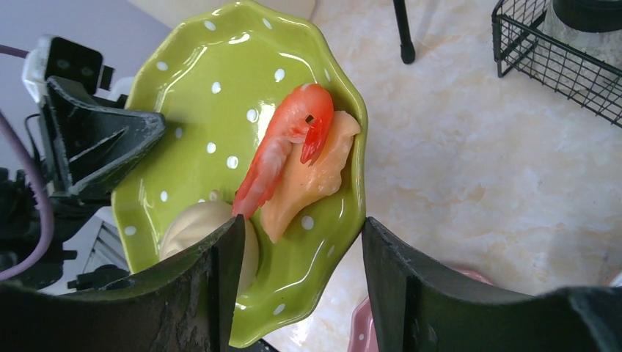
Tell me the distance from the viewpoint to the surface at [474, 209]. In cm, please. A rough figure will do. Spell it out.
thirty-four centimetres
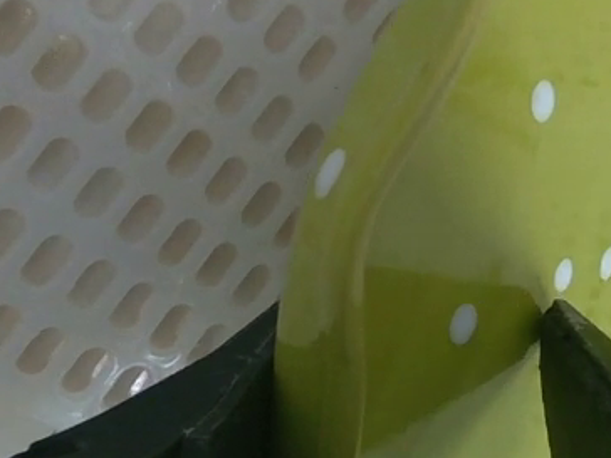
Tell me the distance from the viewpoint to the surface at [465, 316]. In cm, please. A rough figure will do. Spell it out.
twelve centimetres
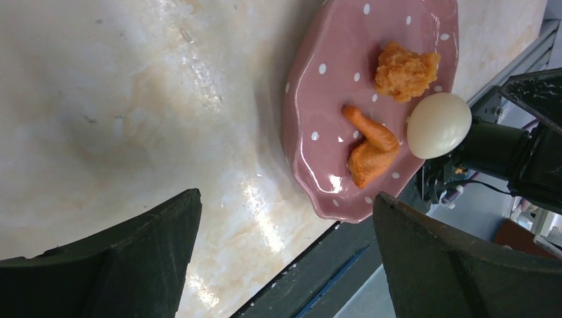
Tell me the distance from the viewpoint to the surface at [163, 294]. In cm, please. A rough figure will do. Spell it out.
eleven centimetres
